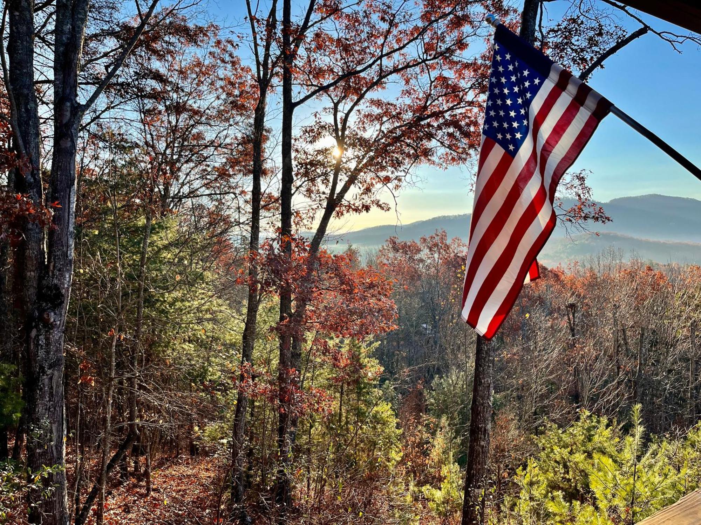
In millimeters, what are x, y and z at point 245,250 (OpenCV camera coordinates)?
(-2856, -337, 10945)

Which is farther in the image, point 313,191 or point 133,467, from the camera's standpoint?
point 133,467

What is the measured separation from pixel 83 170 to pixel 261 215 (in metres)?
4.29

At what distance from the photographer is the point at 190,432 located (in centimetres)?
1073

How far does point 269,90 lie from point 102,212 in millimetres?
5255

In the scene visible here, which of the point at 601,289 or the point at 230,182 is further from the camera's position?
the point at 601,289

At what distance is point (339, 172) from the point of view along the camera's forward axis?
10.7 meters

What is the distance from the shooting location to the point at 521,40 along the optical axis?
7.53 feet

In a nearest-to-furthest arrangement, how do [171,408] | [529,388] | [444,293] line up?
[171,408]
[529,388]
[444,293]

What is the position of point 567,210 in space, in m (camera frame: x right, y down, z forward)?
(4.38, -1.05, 8.16)

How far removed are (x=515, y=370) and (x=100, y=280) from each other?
777 inches

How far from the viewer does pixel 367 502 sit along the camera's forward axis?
8.16 meters

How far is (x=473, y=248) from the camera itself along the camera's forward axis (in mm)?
2633

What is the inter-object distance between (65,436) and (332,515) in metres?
5.31

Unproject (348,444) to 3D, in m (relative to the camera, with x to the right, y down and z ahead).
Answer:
(-0.04, 4.54, 10.05)

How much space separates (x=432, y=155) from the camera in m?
10.7

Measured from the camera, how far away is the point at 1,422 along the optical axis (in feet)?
23.2

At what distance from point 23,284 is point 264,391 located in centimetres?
491

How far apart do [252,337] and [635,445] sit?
25.7 feet

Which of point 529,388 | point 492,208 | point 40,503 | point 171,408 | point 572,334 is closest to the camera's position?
point 492,208

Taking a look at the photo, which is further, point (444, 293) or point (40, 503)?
point (444, 293)

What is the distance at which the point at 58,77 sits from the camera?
652 centimetres

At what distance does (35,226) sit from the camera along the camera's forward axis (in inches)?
254
